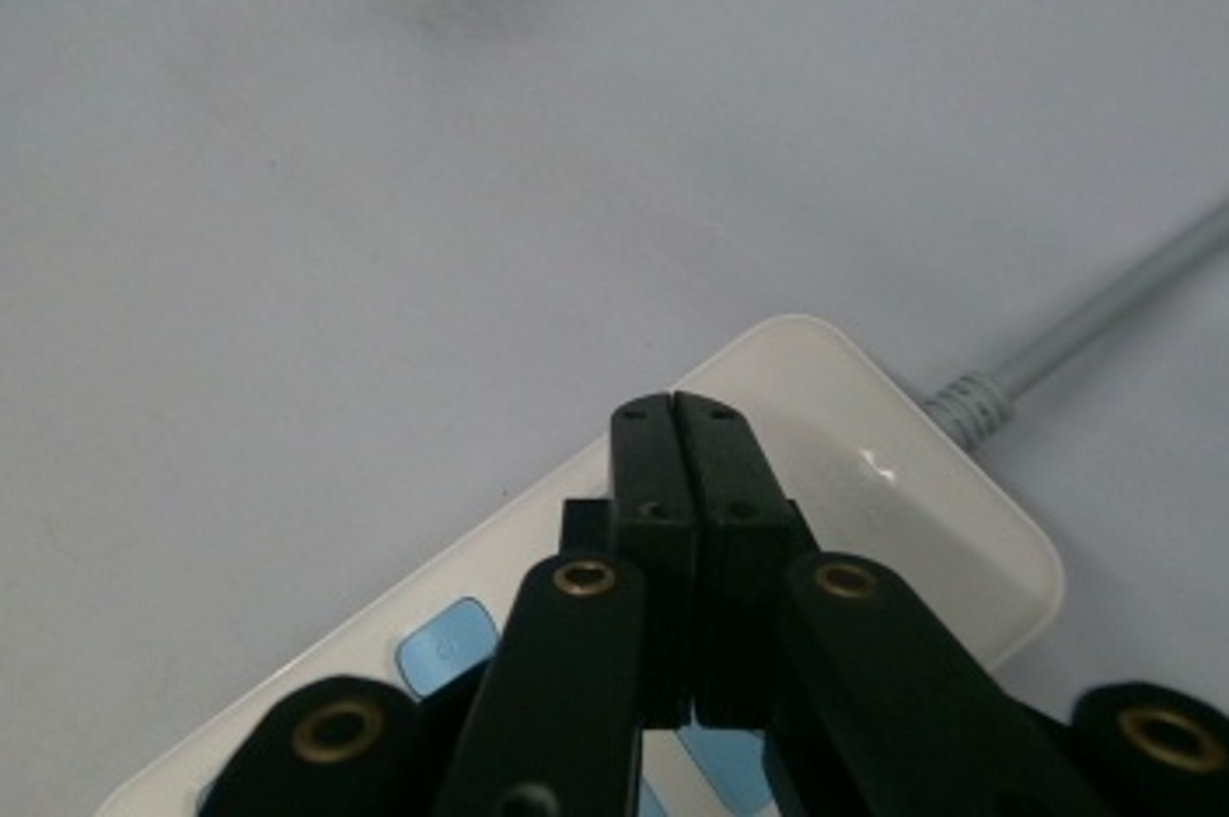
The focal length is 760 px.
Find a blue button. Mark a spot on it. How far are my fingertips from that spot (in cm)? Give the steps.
Where the fingertips would meet: pixel (652, 441), depth ~ 11.2 cm
Blue button: pixel (452, 640), depth ~ 13.2 cm
Forward = object depth - fingertip depth = 13.2 - 11.2 = 2.0 cm
Right of the fingertips ~ -3.3 cm
Down from the fingertips ~ 3.6 cm
Distance = sqrt(forward**2 + right**2 + down**2) = sqrt(2.0**2 + (-3.3)**2 + 3.6**2) = 5.3 cm
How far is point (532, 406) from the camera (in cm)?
17.8
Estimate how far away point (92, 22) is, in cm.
27.3
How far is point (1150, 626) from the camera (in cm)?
13.8
